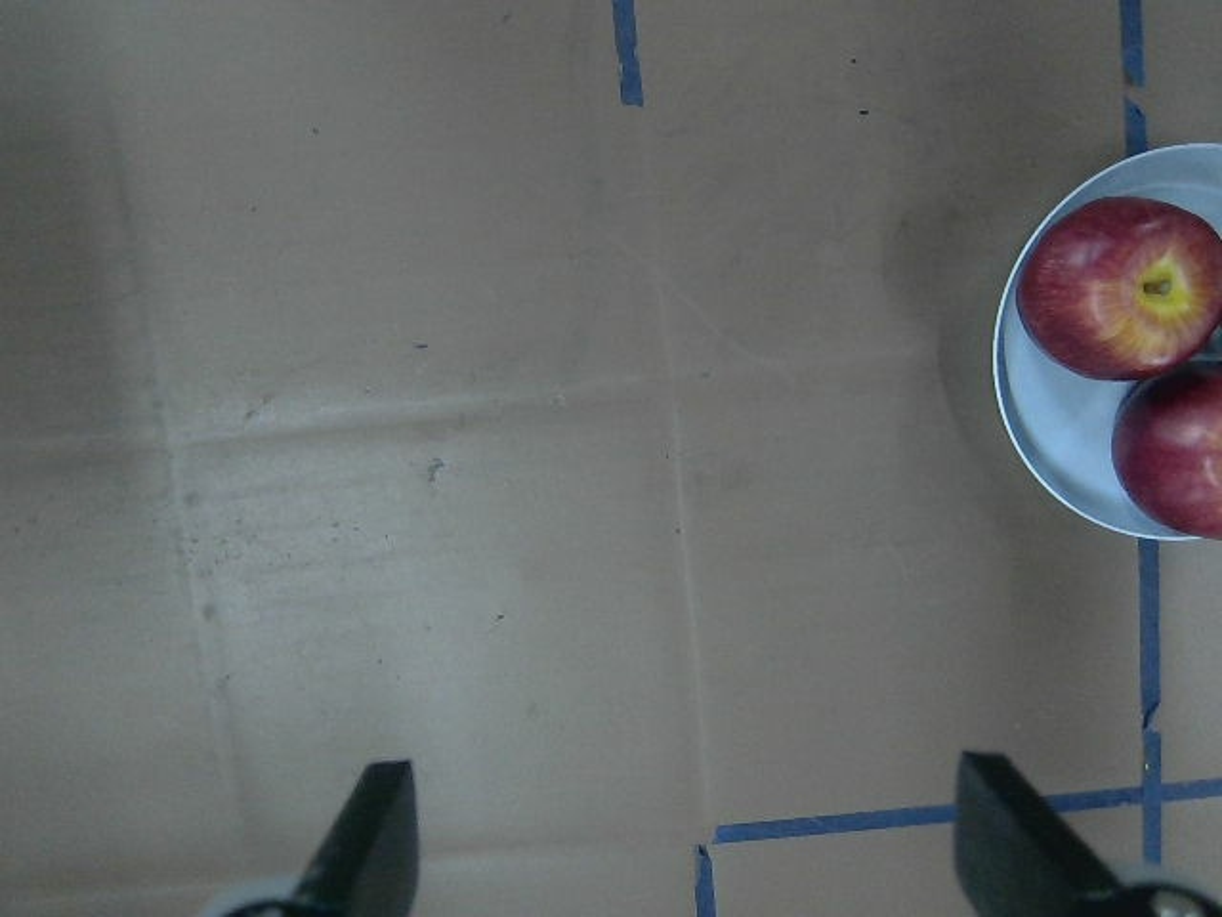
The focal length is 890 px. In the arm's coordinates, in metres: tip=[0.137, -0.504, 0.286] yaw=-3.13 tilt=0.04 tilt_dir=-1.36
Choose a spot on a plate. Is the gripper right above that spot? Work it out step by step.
Plate: pixel (1058, 415)
Going straight down, the gripper lands at: (649, 540)
Error right in the picture ~ 0.200 m
Error up in the picture ~ 0.058 m
Picture right, in the arm's axes = (cos(yaw), sin(yaw)) = (cos(-3.13), sin(-3.13)) = (-1.000, -0.012)
Picture up, in the arm's axes = (-sin(yaw), cos(yaw)) = (0.012, -1.000)
Move = error right * picture right + error up * picture up = 0.200 * (-1.000, -0.012) + 0.058 * (0.012, -1.000) = (-0.199, -0.060) m
New position = tip + move = (0.137, -0.504) + (-0.199, -0.060) = (-0.062, -0.564) m
Length of the move = sqrt((-0.199)**2 + (-0.060)**2) = 0.208 m
Lined up (within 0.02 m)? 0.208 >= 0.02, so no
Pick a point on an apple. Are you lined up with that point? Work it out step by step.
Apple: pixel (1121, 277)
Going straight down, the gripper lands at: (649, 540)
Error right in the picture ~ 0.192 m
Error up in the picture ~ 0.115 m
Picture right, in the arm's axes = (cos(yaw), sin(yaw)) = (cos(-3.13), sin(-3.13)) = (-1.000, -0.012)
Picture up, in the arm's axes = (-sin(yaw), cos(yaw)) = (0.012, -1.000)
Move = error right * picture right + error up * picture up = 0.192 * (-1.000, -0.012) + 0.115 * (0.012, -1.000) = (-0.191, -0.117) m
New position = tip + move = (0.137, -0.504) + (-0.191, -0.117) = (-0.054, -0.621) m
Length of the move = sqrt((-0.191)**2 + (-0.117)**2) = 0.224 m
Lined up (within 0.02 m)? 0.224 >= 0.02, so no
